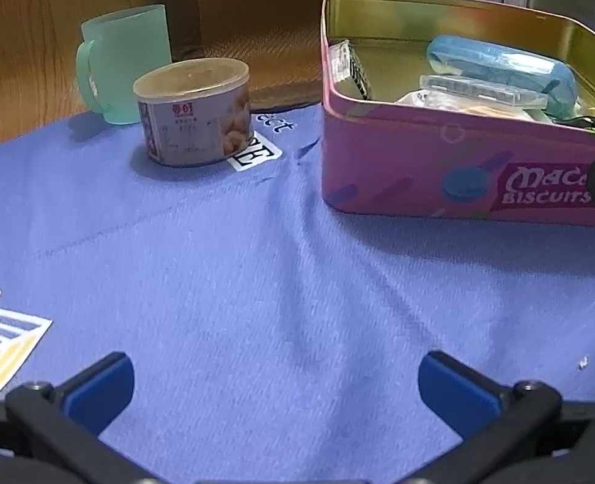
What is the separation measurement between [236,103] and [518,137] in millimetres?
182

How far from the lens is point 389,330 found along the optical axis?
19.8cm

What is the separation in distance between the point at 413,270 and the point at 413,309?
0.03m

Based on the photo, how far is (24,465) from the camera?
5.6 centimetres

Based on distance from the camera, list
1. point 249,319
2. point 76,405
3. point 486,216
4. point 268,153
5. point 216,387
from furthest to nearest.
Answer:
point 268,153
point 486,216
point 249,319
point 216,387
point 76,405

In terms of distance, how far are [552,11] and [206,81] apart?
548mm

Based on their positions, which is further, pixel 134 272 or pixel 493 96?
pixel 493 96

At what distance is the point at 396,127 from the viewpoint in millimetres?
220

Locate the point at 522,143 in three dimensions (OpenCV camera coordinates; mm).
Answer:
(119, -52, 216)

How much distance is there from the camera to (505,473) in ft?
0.19

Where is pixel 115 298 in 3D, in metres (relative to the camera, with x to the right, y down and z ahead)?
(-0.092, 0.029, 0.216)

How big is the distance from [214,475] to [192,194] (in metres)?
0.18

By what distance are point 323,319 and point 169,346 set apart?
0.07m

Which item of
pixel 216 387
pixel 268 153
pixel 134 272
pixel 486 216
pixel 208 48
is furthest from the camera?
pixel 208 48

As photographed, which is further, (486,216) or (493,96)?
(493,96)

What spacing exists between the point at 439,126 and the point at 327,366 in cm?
12.8

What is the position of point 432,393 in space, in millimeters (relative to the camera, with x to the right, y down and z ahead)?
(40, 45, 126)

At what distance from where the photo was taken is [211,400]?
0.571ft

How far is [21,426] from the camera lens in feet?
0.24

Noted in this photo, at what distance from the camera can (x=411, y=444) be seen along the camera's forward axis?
0.16 m

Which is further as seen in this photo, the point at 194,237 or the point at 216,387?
the point at 194,237

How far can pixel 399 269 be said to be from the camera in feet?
0.74

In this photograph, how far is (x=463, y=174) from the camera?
23.6 cm
